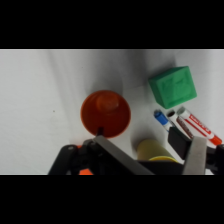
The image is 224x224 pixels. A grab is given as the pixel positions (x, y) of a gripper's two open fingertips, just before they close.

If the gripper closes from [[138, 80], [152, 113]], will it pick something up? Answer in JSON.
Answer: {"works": false, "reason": "misses"}

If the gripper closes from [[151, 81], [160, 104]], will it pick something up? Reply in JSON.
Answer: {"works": false, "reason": "too_narrow"}

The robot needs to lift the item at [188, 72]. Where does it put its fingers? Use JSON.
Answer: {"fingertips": [[160, 109], [165, 65]]}

